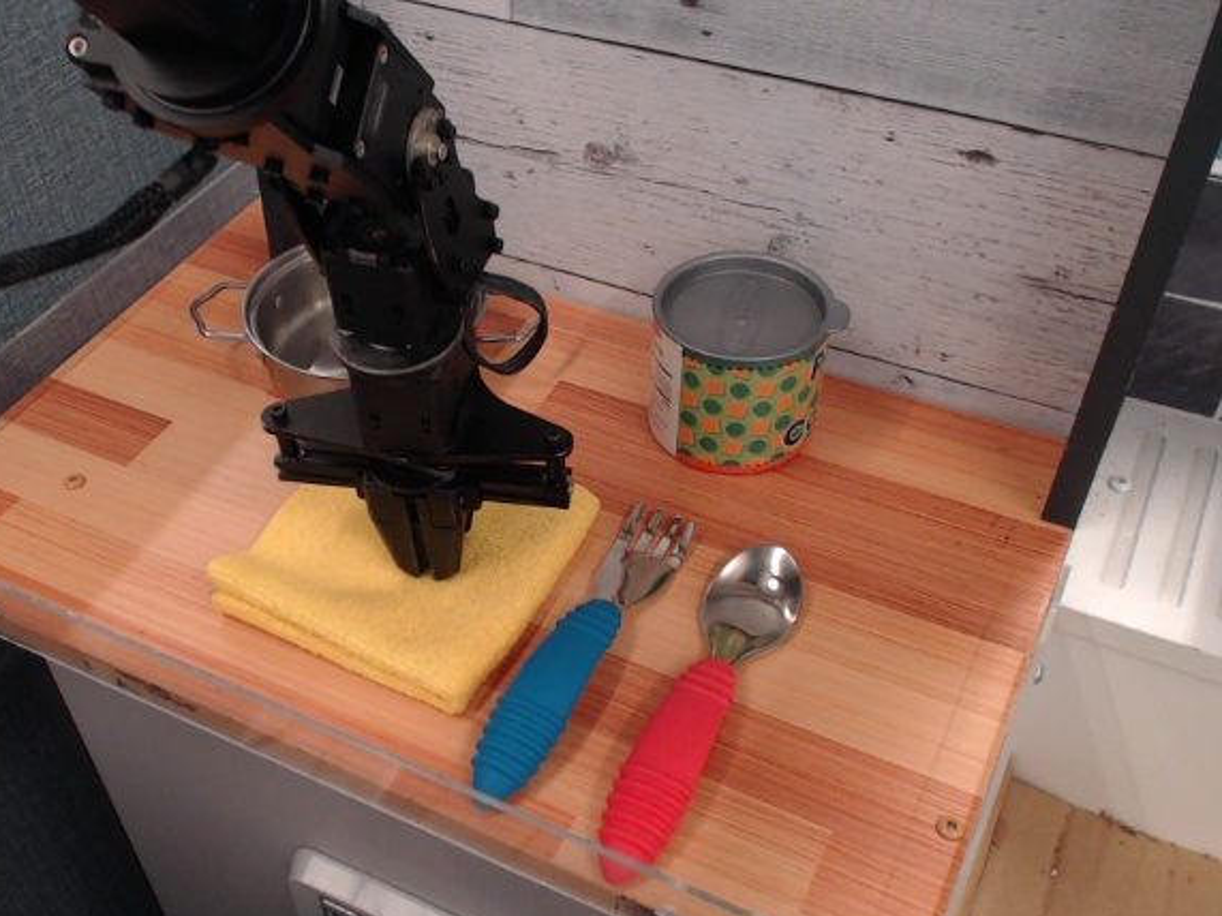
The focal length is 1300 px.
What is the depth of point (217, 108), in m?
0.259
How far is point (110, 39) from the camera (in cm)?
27.2
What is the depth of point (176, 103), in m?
0.261
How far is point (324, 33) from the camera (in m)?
0.256
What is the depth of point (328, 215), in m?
0.372
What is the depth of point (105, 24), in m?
0.273
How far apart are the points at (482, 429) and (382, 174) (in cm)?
12.4
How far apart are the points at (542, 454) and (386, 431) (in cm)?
5.0
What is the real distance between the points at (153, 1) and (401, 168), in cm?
9.4
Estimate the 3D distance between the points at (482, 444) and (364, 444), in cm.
3.8
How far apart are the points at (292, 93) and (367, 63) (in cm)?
5.0
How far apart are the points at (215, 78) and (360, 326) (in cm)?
12.9
